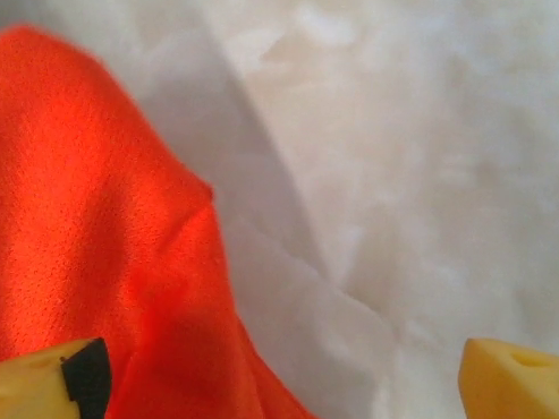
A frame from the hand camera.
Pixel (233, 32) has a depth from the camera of 0.167 m.
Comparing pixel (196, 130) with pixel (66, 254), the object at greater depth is pixel (196, 130).
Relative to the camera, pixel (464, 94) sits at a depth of 0.193 m.
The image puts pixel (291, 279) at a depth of 0.169 m.
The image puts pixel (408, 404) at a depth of 0.179 m.
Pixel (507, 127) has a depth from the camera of 0.198 m.
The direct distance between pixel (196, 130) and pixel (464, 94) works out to 0.118 m.
